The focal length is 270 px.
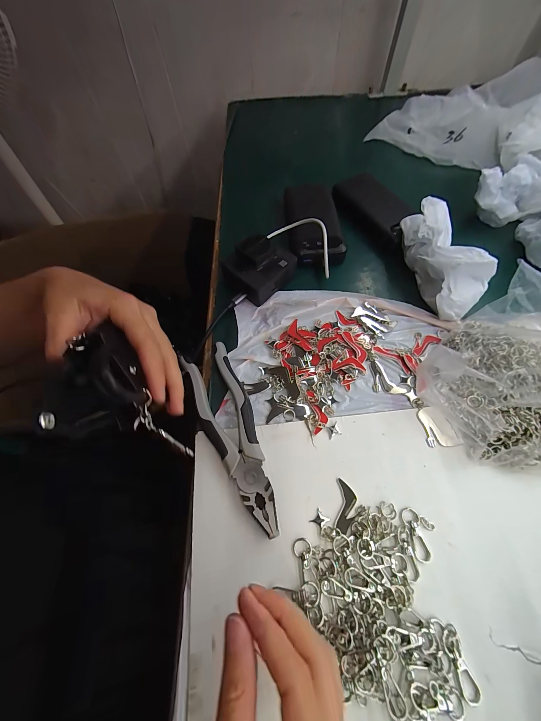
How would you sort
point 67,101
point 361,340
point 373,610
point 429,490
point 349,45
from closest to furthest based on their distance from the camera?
point 373,610, point 429,490, point 361,340, point 349,45, point 67,101

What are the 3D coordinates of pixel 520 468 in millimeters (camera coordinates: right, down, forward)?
(235, 101, 250)

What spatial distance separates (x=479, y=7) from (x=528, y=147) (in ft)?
1.409

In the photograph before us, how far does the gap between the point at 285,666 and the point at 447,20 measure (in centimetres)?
97.0

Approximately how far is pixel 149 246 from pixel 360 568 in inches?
37.83

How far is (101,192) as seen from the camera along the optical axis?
0.934m

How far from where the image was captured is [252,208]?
3.052 feet

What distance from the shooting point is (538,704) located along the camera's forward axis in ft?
0.614

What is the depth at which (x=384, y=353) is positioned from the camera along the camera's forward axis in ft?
1.031

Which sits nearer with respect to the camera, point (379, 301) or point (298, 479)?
point (298, 479)

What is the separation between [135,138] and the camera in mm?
747

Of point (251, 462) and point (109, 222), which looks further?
point (109, 222)

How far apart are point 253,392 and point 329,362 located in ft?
0.299

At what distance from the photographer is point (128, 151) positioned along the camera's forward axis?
2.586 ft

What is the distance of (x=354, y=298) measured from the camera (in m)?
0.343

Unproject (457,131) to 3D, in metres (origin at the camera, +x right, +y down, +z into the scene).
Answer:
(0.325, -0.398, 0.463)

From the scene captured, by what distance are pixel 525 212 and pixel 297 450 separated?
0.458 m

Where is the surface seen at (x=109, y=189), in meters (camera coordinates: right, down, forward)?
(-0.551, -0.587, 0.913)

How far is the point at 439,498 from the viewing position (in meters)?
0.245

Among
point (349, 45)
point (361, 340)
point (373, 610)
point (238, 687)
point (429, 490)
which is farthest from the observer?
point (349, 45)

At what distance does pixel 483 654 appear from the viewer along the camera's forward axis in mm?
199

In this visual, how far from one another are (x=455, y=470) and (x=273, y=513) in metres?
0.178

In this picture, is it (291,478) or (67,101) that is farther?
(67,101)
